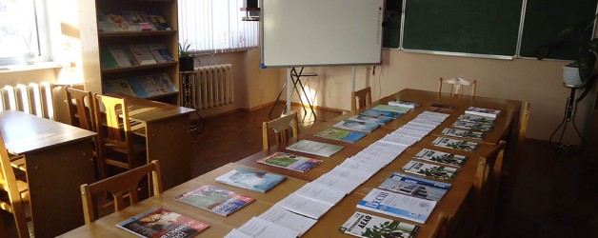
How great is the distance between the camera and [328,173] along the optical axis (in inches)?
79.7

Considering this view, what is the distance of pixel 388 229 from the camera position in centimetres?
151

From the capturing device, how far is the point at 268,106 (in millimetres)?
6969

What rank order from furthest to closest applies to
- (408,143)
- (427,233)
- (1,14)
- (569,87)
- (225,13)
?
(225,13) > (569,87) > (1,14) > (408,143) > (427,233)

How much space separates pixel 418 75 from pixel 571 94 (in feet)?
5.96

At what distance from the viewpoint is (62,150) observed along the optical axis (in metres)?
2.63

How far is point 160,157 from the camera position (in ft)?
10.7

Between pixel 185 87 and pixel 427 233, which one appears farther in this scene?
pixel 185 87

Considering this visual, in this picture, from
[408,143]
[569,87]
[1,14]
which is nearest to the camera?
[408,143]

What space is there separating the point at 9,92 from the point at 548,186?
4.85 m

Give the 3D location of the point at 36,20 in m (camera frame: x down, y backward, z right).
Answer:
(-0.95, -4.14, -2.54)

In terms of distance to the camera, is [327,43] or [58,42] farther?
[327,43]

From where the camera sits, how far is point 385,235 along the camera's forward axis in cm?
147

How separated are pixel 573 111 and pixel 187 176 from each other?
437 centimetres

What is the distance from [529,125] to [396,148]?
366cm

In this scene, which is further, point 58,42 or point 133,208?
point 58,42

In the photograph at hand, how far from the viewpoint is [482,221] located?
2129mm

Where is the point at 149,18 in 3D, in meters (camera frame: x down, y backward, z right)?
(-1.07, -4.56, -1.60)

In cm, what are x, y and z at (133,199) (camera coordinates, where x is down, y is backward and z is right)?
(34, -179, -69)

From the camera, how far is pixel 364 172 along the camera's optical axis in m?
2.04

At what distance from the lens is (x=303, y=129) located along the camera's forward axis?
552 cm

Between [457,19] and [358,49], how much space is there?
129cm

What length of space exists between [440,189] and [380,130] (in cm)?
98
